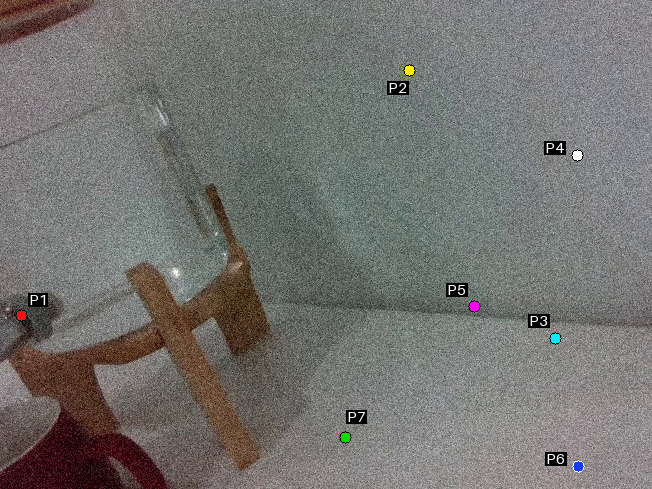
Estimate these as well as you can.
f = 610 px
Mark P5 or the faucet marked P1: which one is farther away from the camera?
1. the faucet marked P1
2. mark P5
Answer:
2. mark P5
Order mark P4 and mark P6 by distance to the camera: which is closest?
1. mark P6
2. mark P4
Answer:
1. mark P6
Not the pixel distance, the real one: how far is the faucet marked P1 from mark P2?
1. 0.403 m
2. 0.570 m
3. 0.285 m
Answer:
3. 0.285 m
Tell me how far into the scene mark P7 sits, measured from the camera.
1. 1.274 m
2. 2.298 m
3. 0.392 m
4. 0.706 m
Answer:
3. 0.392 m
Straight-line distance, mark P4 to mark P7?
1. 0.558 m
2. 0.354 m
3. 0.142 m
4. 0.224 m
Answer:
4. 0.224 m
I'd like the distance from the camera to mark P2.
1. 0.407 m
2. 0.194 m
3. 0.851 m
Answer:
1. 0.407 m
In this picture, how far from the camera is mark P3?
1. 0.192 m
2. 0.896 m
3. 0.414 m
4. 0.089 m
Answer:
3. 0.414 m
